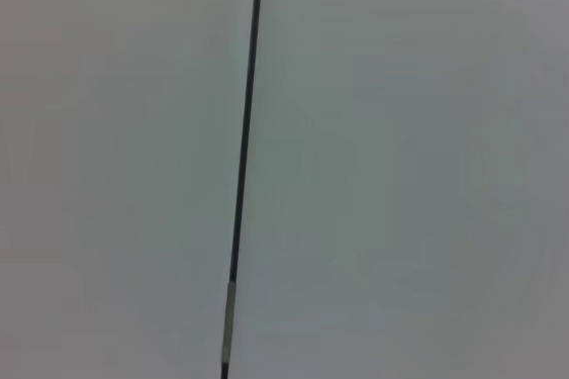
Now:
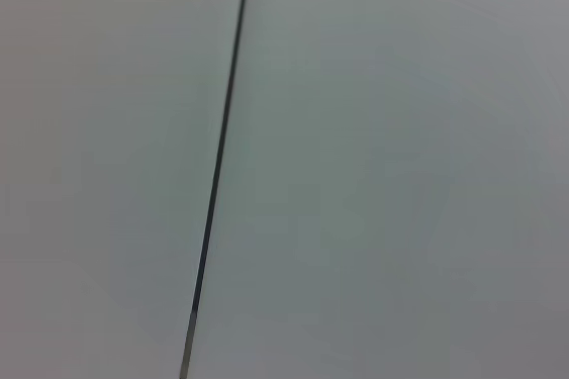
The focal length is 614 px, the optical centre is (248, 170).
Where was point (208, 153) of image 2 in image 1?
[234, 91]
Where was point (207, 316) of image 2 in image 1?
[250, 286]
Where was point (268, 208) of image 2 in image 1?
[312, 152]
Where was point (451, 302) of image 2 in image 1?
[550, 248]
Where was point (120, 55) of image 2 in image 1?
out of view
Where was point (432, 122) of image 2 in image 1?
[511, 26]
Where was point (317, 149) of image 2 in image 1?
[368, 73]
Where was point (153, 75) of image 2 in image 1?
[158, 1]
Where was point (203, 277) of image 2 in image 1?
[241, 240]
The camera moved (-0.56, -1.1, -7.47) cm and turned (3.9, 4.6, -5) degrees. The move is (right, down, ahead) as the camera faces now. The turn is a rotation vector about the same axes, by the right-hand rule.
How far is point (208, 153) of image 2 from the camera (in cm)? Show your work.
In image 1: (234, 91)
Lens distortion: small
Without the rotation = (234, 91) rotated by (-3.9, -4.6, 5) degrees = (190, 130)
Shift in y = 130 − 153 = -23 px
Pixels from centre = 130 − 170 = -40 px
Depth = (focal length × move down − pixels from centre × move ahead) / shift = (614 × (-1.1) − (-40) × (-7.47)) / (-23) = (-675.4 − 298.8) / (-23) = -974.2 / (-23) = 42.4 cm
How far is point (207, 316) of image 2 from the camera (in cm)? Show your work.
In image 1: (250, 286)
Lens distortion: small
Without the rotation = (250, 286) rotated by (-3.9, -4.6, 5) degrees = (188, 328)
Shift in x = 188 − 207 = -19 px
Pixels from centre = 188 − 248 = -60 px
Depth = (focal length × move right − pixels from centre × move ahead) / shift = (614 × (-0.56) − (-60) × (-7.47)) / (-19) = (-343.84 − 448.2) / (-19) = -792.04 / (-19) = 41.7 cm
